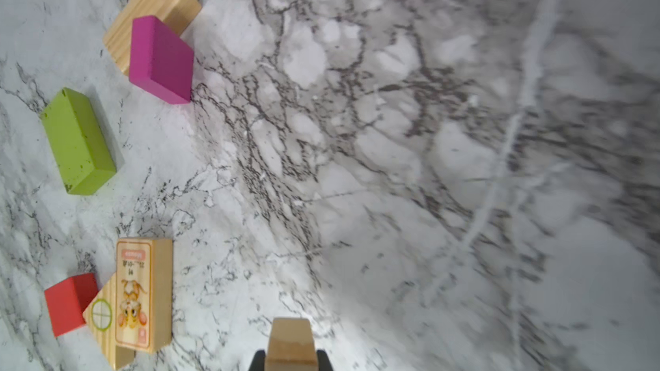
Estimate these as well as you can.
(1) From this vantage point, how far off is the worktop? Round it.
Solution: I'd estimate 5 in.
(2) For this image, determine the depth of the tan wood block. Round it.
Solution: Looks like 3 in.
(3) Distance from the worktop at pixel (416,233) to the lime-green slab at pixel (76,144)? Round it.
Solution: They're about 8 in apart.
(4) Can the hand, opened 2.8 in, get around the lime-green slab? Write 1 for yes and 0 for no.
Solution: 1
